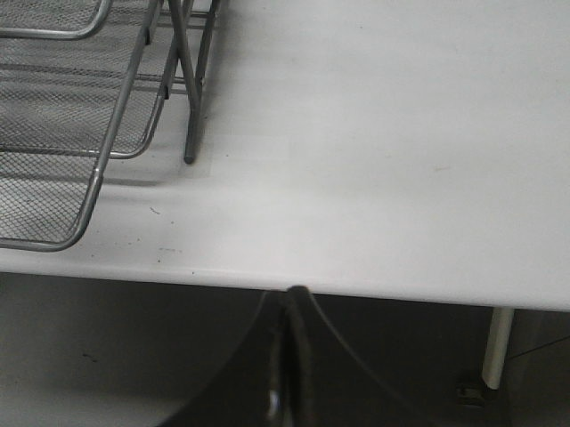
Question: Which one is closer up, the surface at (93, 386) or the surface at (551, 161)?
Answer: the surface at (551, 161)

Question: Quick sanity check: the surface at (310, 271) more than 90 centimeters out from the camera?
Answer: no

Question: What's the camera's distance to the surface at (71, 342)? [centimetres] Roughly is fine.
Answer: 98 centimeters

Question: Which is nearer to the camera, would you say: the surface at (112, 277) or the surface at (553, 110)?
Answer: the surface at (112, 277)

